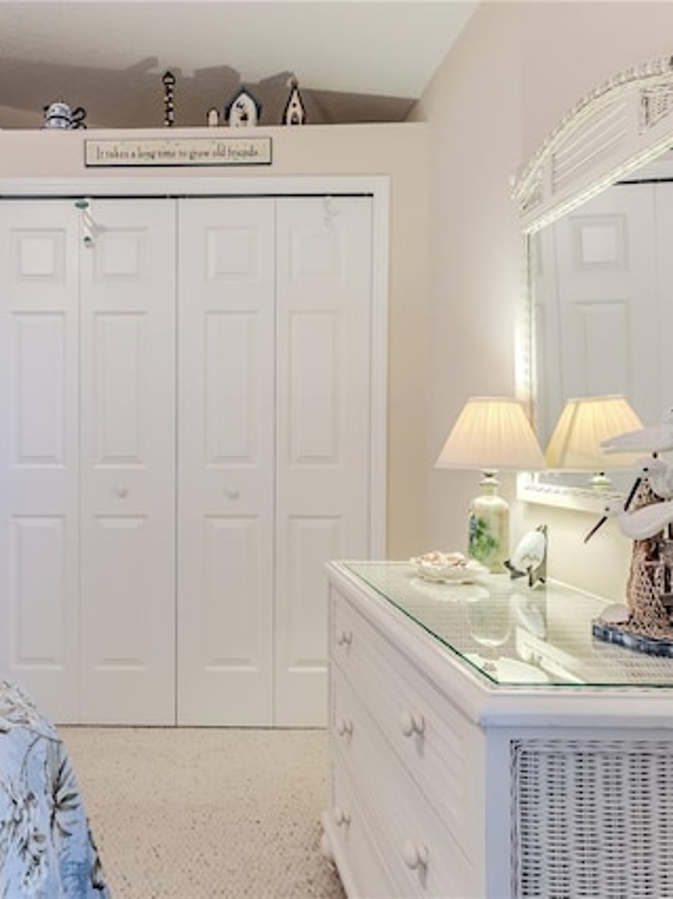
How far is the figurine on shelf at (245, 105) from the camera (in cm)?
257.6
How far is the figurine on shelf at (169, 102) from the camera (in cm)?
260.9
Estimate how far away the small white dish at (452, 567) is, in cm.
145.7
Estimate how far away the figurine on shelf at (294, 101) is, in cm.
255.9
